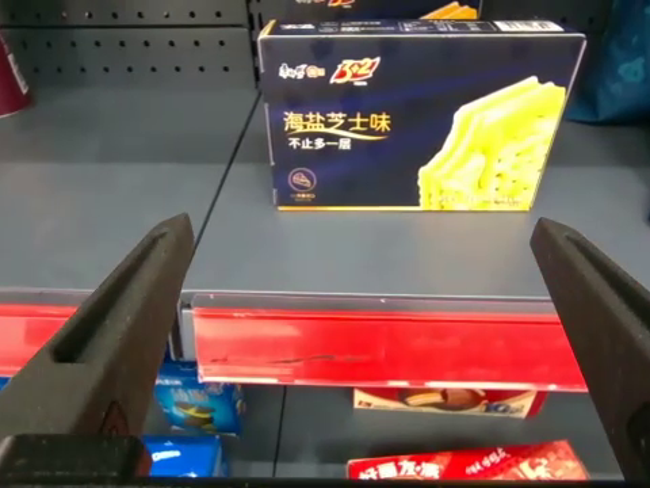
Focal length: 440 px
the navy box near column 415, row 122 distance from viewpoint (cm): 26
the spot at column 581, row 115 to the spot at column 304, row 248 dist (cm): 29
Euclidean the navy box near column 415, row 122–the spot at column 198, row 296 (cm): 16
the spot at column 542, row 186 distance from the spot at column 364, row 434 (cm): 44
range delta the spot at column 379, row 422 minus the spot at column 581, row 115 (cm): 24
the spot at column 304, row 248 depth (from camera) (cm): 27
closest between the spot at column 542, row 186 and the spot at column 198, row 296: spot at column 198, row 296
